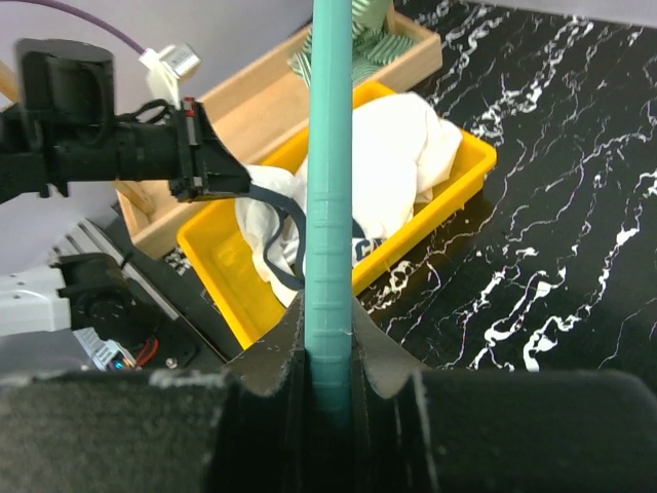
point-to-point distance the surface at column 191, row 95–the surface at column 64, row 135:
49 centimetres
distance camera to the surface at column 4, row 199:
33 centimetres
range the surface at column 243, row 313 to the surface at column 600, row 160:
49 centimetres
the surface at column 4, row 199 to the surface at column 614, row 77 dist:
73 centimetres
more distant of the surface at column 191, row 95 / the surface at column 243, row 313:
the surface at column 191, row 95
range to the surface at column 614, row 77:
55 centimetres
